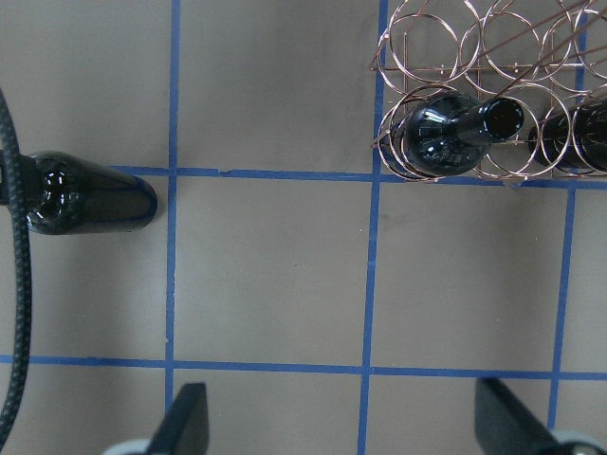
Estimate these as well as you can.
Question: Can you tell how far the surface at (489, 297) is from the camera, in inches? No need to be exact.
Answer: 21 in.

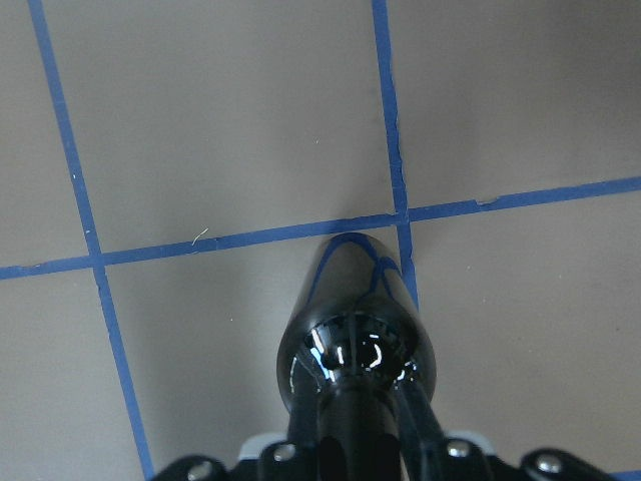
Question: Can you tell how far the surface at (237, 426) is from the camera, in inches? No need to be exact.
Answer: 15 in.

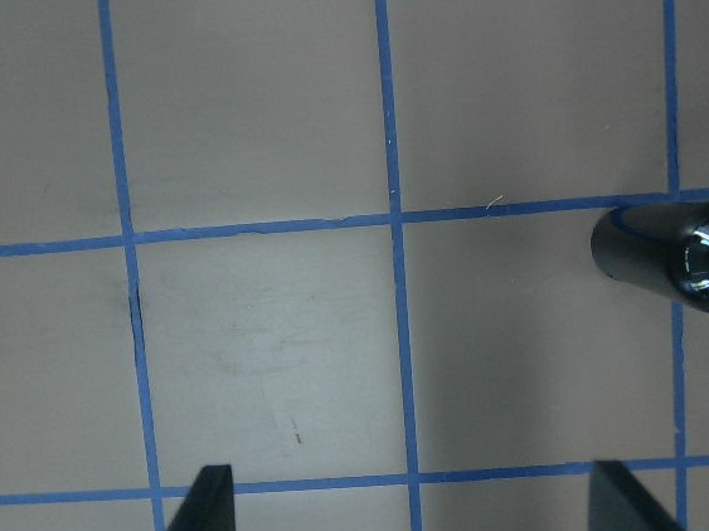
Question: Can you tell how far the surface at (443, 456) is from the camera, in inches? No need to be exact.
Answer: 21 in.

